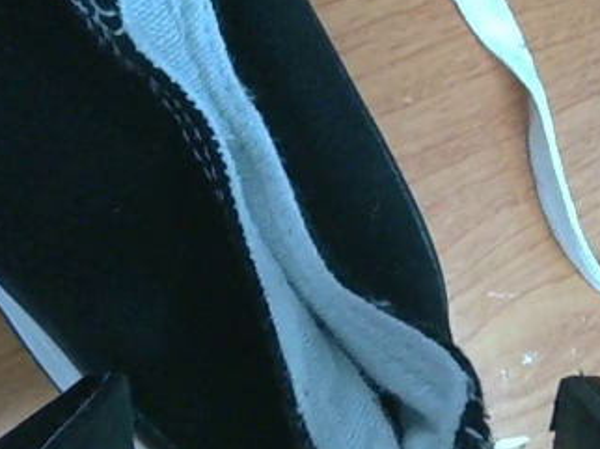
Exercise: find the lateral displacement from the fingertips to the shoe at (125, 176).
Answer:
left: 29 millimetres
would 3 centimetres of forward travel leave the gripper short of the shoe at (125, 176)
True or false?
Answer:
false
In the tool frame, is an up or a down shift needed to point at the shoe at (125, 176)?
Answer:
up
